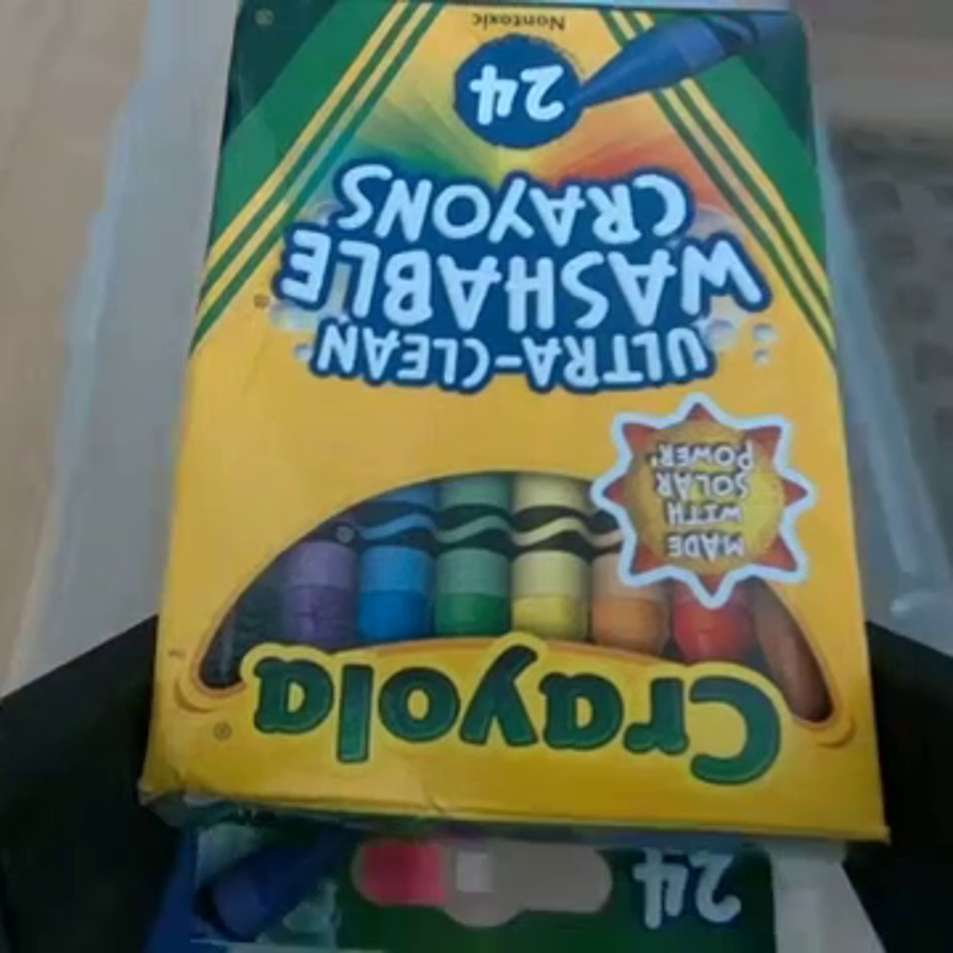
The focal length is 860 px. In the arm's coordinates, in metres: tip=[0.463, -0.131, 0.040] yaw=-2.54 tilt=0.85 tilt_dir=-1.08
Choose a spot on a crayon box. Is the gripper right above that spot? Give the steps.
Crayon box: pixel (512, 604)
Going straight down, the gripper lands at: (488, 627)
Gap right in the image ≈ -0.004 m
Gap up in the image ≈ -0.007 m, ignoring height (the point only appears above the landing spot because of the viewpoint)
Image right, in the arm's axes = (cos(yaw), sin(yaw)) = (cos(-2.54), sin(-2.54)) = (-0.824, -0.566)
Image up, in the arm's axes = (-sin(yaw), cos(yaw)) = (0.566, -0.824)
Move = gap right × image right + gap up × image up = -0.004 × (-0.824, -0.566) + (-0.007) × (0.566, -0.824) = (-0.001, 0.008) m
New position = tip + move = (0.463, -0.131) + (-0.001, 0.008) = (0.462, -0.123) m
Length of the move = √((-0.001)² + 0.008²) = 0.008 m
Lined up (within 0.02 m)? 0.008 < 0.02, so yes
